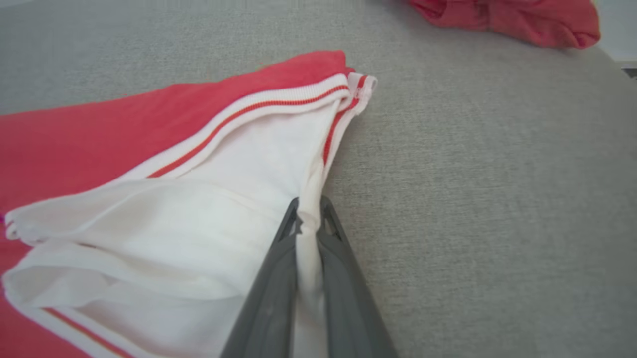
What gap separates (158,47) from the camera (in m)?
0.179

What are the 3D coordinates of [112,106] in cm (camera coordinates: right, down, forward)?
(-13.1, -5.8, 15.1)

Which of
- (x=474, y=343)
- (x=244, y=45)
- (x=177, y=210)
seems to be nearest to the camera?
(x=474, y=343)

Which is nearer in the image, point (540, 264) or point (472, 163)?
point (540, 264)

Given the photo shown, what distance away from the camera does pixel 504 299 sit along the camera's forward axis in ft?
0.330

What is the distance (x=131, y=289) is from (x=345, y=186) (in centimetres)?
10.9

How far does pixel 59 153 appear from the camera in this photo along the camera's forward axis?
136mm

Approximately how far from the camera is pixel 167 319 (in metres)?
0.101

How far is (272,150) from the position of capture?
128 millimetres

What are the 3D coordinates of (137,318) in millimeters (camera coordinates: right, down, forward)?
(-78, 53, 102)

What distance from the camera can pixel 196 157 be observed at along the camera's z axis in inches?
5.12

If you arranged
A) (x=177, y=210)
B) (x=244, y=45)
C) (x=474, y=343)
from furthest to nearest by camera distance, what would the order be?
(x=244, y=45) → (x=177, y=210) → (x=474, y=343)

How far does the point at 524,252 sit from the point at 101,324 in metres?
0.191

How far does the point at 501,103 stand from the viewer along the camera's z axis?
15.0cm

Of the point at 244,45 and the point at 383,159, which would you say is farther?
the point at 244,45

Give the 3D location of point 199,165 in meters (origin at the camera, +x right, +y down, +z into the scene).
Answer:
(-0.063, -0.017, 0.129)

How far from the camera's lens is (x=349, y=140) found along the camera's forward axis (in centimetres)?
13.6

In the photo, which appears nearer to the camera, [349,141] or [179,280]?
[179,280]

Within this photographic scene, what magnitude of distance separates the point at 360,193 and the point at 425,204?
0.107ft

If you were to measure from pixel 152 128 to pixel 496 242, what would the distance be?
0.633 ft

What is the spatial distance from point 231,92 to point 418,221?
12.8cm

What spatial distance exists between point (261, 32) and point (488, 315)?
0.227 m

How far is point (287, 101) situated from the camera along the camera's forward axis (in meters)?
0.127
